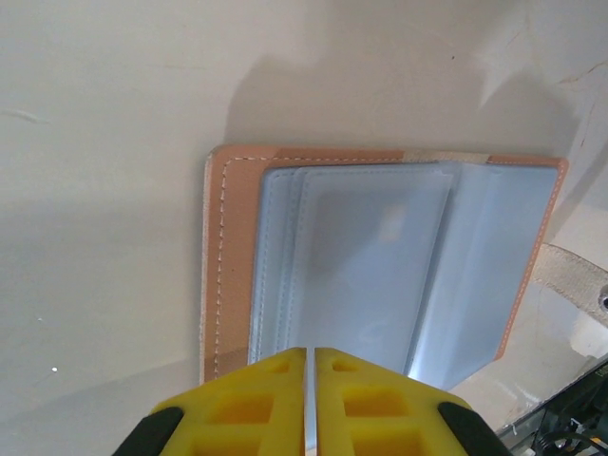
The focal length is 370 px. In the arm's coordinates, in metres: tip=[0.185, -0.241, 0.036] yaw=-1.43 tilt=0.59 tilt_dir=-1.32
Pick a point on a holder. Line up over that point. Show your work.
Holder: pixel (361, 257)
Where the gripper would land: (286, 341)
Error right in the image ≈ 0.024 m
Error up in the image ≈ 0.020 m
Image right, in the arm's axes = (cos(yaw), sin(yaw)) = (cos(-1.43), sin(-1.43)) = (0.140, -0.990)
Image up, in the arm's axes = (-sin(yaw), cos(yaw)) = (0.990, 0.140)
Move = error right · image right + error up · image up = 0.024 · (0.140, -0.990) + 0.020 · (0.990, 0.140) = (0.023, -0.021) m
Target = tip + move = (0.185, -0.241) + (0.023, -0.021) = (0.208, -0.262) m
Distance to move = √(0.023² + (-0.021)²) = 0.031 m
Lined up before moving (within 0.02 m)? 0.031 ≥ 0.02, so no
